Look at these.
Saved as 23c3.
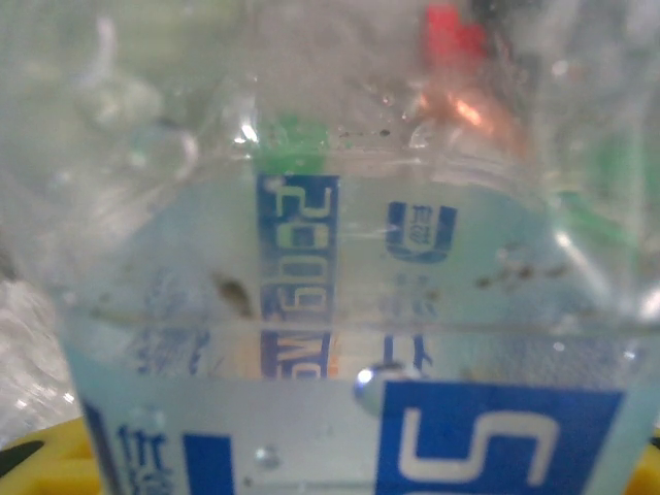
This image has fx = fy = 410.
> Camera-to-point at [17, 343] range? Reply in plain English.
301 mm.
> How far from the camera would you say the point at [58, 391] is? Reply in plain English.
It's roughly 297 mm from the lens.
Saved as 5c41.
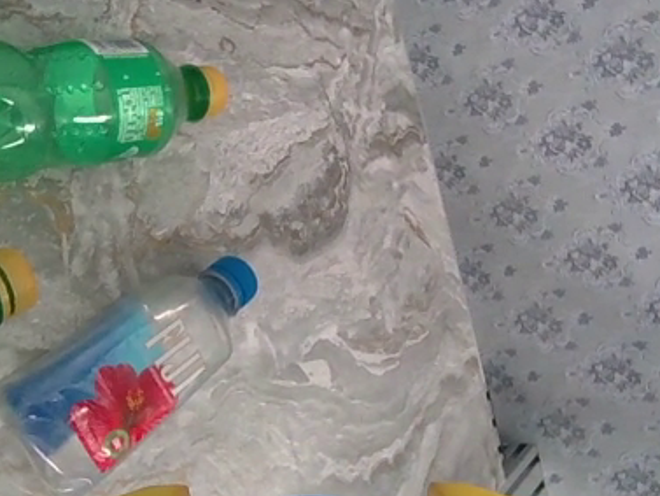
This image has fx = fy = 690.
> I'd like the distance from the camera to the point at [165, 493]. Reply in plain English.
Its depth is about 84 mm.
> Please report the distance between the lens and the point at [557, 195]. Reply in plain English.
Looks like 679 mm.
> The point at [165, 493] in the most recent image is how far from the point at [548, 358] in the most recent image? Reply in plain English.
They're about 689 mm apart.
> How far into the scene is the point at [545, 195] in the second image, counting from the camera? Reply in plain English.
Estimated at 685 mm.
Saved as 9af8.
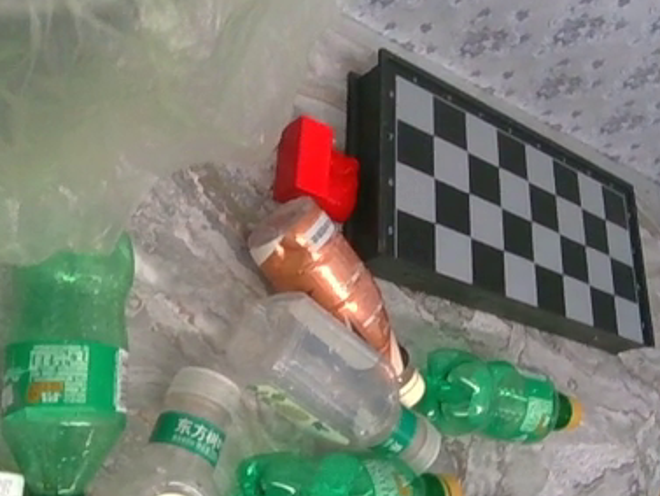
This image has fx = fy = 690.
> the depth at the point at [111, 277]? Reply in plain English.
About 353 mm from the camera.
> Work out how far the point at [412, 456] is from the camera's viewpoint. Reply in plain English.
Depth: 461 mm.
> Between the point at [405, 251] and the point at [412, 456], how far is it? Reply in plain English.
I get 146 mm.
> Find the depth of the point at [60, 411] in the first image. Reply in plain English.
Maybe 294 mm.
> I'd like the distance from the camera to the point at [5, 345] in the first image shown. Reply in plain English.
The point at [5, 345] in the first image shown sits about 300 mm away.
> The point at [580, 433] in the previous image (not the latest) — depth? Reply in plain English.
719 mm.
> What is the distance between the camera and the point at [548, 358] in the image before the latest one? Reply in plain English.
Around 722 mm.
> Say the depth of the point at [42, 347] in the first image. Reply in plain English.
The camera is 302 mm from the point at [42, 347] in the first image.
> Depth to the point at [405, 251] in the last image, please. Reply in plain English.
Close to 510 mm.
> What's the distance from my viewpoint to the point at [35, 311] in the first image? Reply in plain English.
Roughly 307 mm from the viewpoint.
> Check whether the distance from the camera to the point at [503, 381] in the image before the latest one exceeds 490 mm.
Yes.
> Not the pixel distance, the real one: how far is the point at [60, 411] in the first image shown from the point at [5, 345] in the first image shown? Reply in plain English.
65 mm
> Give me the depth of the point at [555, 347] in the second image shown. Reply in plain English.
Roughly 713 mm.
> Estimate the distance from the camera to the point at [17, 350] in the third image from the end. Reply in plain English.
Estimated at 300 mm.
